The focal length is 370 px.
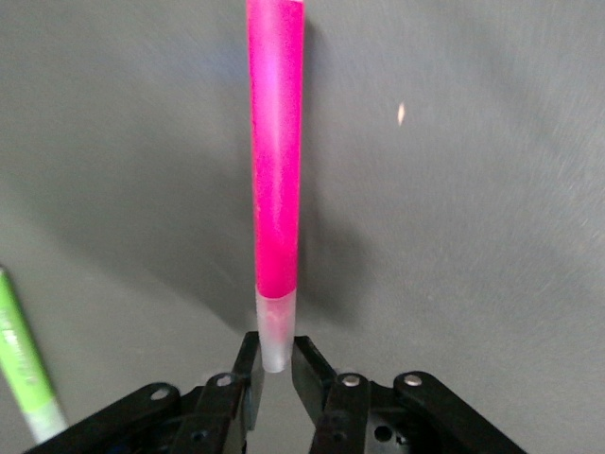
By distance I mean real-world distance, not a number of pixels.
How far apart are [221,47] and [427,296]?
0.403 ft

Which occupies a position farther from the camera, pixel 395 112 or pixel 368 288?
pixel 368 288

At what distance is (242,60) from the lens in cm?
12.5

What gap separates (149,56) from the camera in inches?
5.12

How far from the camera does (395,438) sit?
105 millimetres

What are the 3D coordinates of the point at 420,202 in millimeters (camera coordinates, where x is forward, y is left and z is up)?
(135, -42, 10)

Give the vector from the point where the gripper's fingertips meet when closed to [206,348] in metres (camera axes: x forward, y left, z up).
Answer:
(0.024, 0.041, 0.002)

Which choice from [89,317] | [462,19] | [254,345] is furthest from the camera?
[89,317]

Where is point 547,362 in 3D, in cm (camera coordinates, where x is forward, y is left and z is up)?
(15.5, -10.3, -5.6)

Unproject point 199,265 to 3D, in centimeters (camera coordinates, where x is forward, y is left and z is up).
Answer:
(16.6, 4.8, -1.6)

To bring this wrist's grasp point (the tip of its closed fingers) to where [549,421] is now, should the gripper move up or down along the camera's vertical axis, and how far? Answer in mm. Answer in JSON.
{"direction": "down", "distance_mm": 26}

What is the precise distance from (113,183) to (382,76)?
0.117 metres

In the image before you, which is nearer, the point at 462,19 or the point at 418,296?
the point at 462,19

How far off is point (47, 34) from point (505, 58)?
15.8 cm

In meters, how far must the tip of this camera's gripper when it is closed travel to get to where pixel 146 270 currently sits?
0.079

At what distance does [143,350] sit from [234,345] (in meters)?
0.055

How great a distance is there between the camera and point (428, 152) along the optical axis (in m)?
0.126

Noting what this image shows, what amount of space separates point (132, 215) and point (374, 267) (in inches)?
4.23

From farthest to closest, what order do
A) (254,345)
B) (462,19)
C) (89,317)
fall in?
(89,317), (254,345), (462,19)

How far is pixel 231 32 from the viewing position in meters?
0.122

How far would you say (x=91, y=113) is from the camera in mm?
144

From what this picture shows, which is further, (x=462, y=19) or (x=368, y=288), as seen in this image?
(x=368, y=288)

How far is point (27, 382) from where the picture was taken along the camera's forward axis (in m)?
0.214

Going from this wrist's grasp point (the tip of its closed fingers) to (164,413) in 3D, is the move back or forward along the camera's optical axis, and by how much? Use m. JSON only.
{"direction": "back", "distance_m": 0.058}

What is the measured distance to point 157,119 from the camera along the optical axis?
5.51 inches

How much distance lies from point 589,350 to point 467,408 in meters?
0.087

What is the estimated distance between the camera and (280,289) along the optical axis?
0.124 metres
